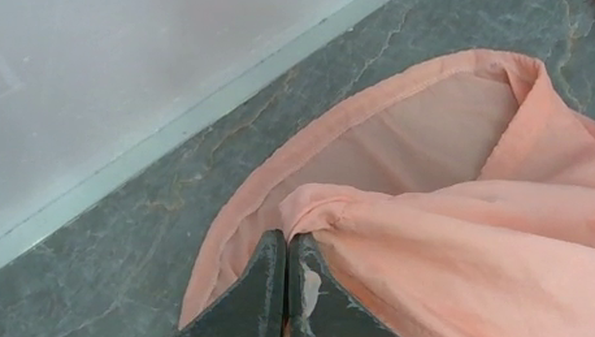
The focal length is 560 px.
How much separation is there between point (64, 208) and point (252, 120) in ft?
0.516

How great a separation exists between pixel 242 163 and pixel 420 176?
13.2cm

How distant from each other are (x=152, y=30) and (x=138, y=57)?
0.074 ft

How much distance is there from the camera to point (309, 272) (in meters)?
0.110

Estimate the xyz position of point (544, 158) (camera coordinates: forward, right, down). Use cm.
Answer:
(40.0, 17.7, -0.7)

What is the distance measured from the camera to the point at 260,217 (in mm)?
400

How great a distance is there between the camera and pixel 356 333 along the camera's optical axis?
8.2 cm

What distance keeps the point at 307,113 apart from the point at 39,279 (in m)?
0.230

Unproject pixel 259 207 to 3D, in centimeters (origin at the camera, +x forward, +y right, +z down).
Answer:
(40.4, -2.8, 2.8)

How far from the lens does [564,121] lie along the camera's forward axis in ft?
1.331

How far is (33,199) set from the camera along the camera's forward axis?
0.418 m

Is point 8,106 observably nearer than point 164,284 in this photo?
Yes

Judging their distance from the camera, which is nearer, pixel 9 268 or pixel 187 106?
pixel 9 268

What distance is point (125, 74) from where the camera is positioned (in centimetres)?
38.4

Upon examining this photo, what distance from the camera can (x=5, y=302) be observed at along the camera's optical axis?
15.38 inches

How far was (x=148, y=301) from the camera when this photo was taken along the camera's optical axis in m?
0.387

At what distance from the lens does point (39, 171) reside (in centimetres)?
40.2

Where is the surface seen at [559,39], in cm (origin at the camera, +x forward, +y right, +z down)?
(45.5, 21.2, -10.4)

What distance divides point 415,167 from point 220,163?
0.477 feet

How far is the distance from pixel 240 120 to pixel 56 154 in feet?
0.448

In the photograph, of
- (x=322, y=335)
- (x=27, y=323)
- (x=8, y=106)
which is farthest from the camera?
(x=27, y=323)

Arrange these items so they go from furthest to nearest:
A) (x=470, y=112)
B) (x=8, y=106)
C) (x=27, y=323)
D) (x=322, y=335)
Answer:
(x=470, y=112)
(x=27, y=323)
(x=8, y=106)
(x=322, y=335)

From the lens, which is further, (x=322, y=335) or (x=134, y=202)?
(x=134, y=202)
